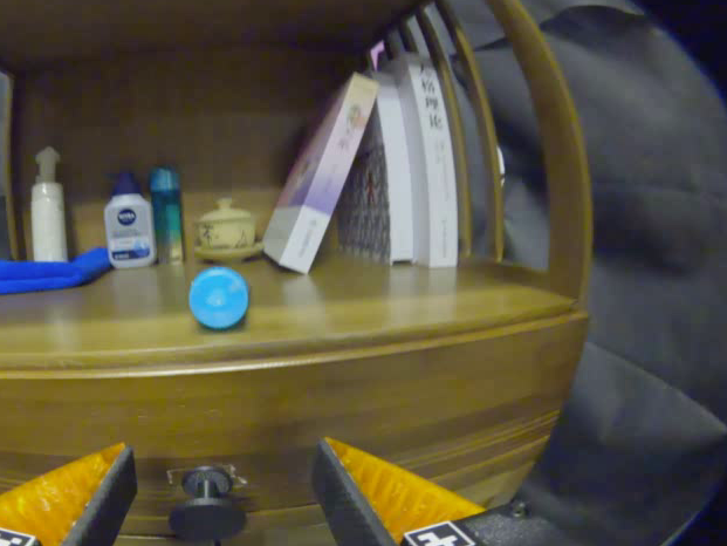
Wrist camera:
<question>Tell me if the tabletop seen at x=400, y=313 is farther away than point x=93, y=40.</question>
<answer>No.</answer>
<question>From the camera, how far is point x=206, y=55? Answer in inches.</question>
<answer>About 18.0 inches.</answer>
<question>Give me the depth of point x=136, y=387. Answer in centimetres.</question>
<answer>About 14.4 centimetres.</answer>
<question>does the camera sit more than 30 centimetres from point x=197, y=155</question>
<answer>Yes.</answer>
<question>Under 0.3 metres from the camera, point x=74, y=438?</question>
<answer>Yes.</answer>
